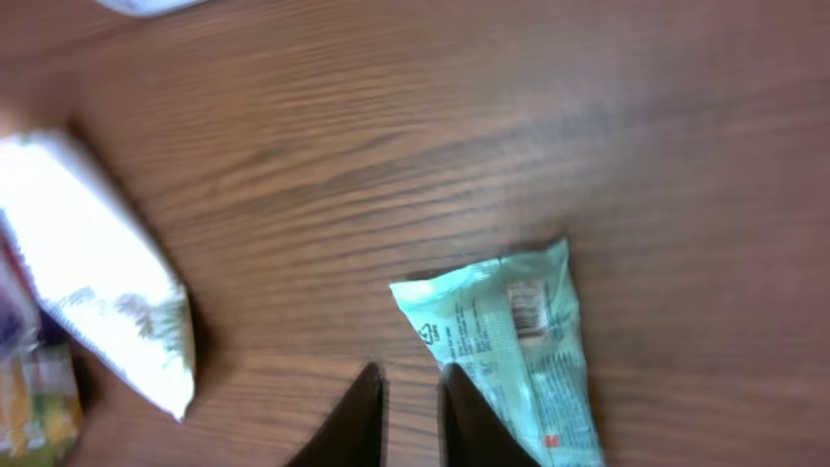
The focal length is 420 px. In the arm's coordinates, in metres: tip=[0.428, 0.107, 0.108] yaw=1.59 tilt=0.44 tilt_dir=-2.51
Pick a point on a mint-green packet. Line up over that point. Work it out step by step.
Mint-green packet: at (490, 313)
Spot straight below the gripper: (470, 292)
Error right in the image ~ 0.010 m
Error up in the image ~ -0.007 m
Image right, in the arm's axes = (cos(yaw), sin(yaw)) = (cos(1.59), sin(1.59)) = (-0.019, 1.000)
Image up, in the arm's axes = (-sin(yaw), cos(yaw)) = (-1.000, -0.019)
Move = error right * image right + error up * image up = 0.010 * (-0.019, 1.000) + (-0.007) * (-1.000, -0.019) = (0.007, 0.010) m
Goal = tip + move = (0.428, 0.107) + (0.007, 0.010) = (0.435, 0.117) m
Length of the move = sqrt(0.007**2 + 0.010**2) = 0.012 m
Lined up to begin with (within 0.02 m)? 0.012 < 0.02, so yes
